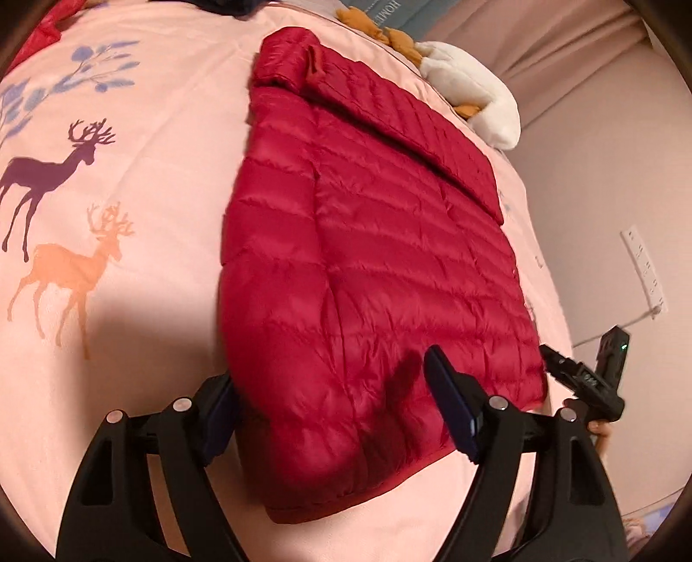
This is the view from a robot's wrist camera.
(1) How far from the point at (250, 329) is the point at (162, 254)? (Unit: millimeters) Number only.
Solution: 61
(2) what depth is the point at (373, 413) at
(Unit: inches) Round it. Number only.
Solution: 4
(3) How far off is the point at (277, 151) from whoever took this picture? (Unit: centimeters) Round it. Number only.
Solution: 16
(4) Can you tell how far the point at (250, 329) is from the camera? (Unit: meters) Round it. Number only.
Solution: 0.10
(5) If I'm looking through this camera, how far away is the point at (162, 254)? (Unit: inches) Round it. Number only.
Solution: 4
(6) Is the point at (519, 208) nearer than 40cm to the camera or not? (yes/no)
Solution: no
